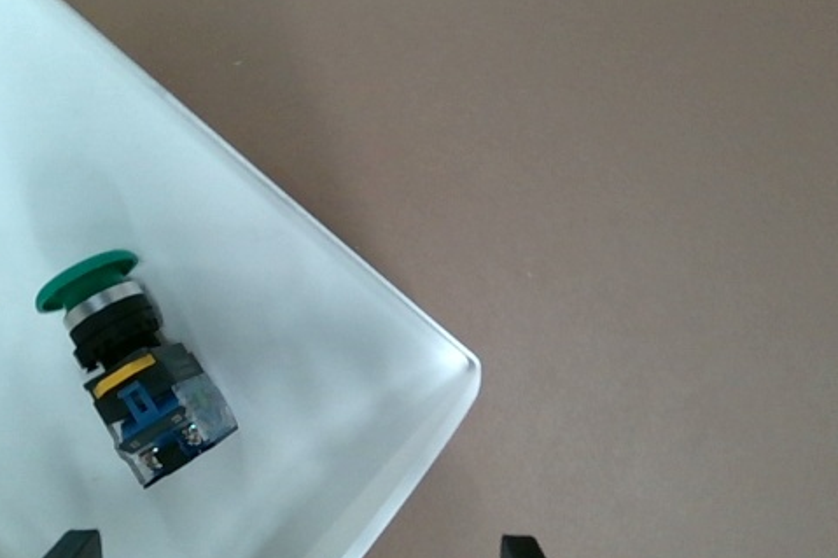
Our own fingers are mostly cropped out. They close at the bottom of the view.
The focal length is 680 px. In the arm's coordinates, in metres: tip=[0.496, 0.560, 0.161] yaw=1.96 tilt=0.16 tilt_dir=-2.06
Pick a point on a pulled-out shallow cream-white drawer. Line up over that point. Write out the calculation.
Pulled-out shallow cream-white drawer: at (368, 459)
Where the gripper would land: (347, 464)
Gap right in the image ≈ 0.008 m
Gap up in the image ≈ 0.002 m
Image right, in the arm's axes = (cos(yaw), sin(yaw)) = (cos(1.96), sin(1.96)) = (-0.379, 0.925)
Image up, in the arm's axes = (-sin(yaw), cos(yaw)) = (-0.925, -0.379)
Move = gap right · image right + gap up · image up = 0.008 · (-0.379, 0.925) + 0.002 · (-0.925, -0.379) = (-0.005, 0.007) m
Target = tip + move = (0.496, 0.560) + (-0.005, 0.007) = (0.491, 0.567) m
Distance to move = √((-0.005)² + 0.007²) = 0.009 m
Lined up before moving (within 0.02 m)? 0.009 < 0.02, so yes
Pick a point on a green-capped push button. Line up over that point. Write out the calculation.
Green-capped push button: at (132, 369)
Where the gripper would land: (347, 464)
Gap right in the image ≈ -0.068 m
Gap up in the image ≈ 0.039 m
Image right, in the arm's axes = (cos(yaw), sin(yaw)) = (cos(1.96), sin(1.96)) = (-0.379, 0.925)
Image up, in the arm's axes = (-sin(yaw), cos(yaw)) = (-0.925, -0.379)
Move = gap right · image right + gap up · image up = -0.068 · (-0.379, 0.925) + 0.039 · (-0.925, -0.379) = (-0.010, -0.078) m
Target = tip + move = (0.496, 0.560) + (-0.010, -0.078) = (0.486, 0.482) m
Distance to move = √((-0.010)² + (-0.078)²) = 0.079 m
Lined up before moving (within 0.02 m)? 0.079 ≥ 0.02, so no
